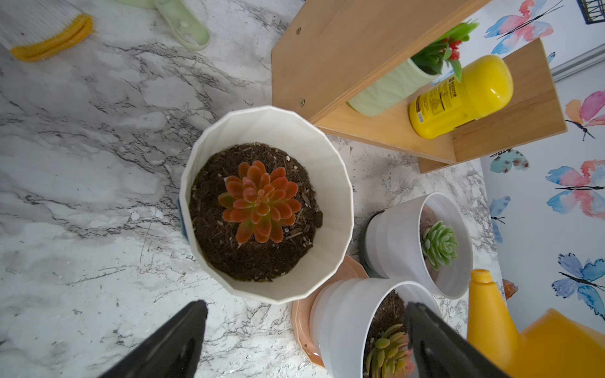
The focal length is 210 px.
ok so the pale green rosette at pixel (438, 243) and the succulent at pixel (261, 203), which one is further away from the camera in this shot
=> pale green rosette
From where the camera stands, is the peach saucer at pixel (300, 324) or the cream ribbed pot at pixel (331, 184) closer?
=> cream ribbed pot
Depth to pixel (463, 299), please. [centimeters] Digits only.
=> 49.3
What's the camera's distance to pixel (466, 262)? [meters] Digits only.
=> 0.311
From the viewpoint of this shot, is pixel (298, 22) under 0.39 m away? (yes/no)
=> yes
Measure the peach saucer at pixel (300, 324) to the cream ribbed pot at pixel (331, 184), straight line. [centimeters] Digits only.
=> 18.0
